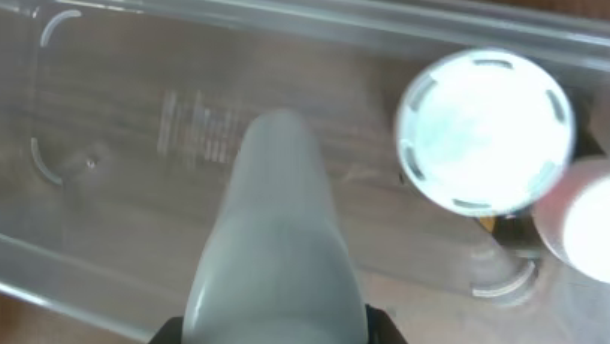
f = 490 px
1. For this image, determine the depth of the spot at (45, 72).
0.268 m
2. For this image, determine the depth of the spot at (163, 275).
0.279 m
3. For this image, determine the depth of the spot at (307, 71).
0.248 m
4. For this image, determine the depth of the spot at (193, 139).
0.262 m
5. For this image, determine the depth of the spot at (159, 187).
0.270 m
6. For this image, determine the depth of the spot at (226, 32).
0.250 m
